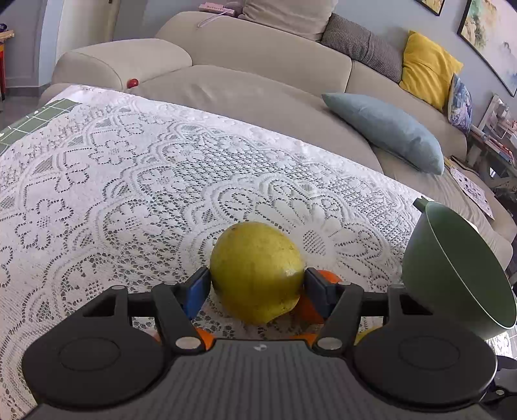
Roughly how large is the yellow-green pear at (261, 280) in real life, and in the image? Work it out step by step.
True size ≈ 6.1 cm
Endpoints: (233, 224), (279, 316)
Apparent size = √((279 − 233)² + (316 − 224)²) = 103 px
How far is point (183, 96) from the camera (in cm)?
50.0
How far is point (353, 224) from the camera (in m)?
0.305
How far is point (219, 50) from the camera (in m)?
0.938
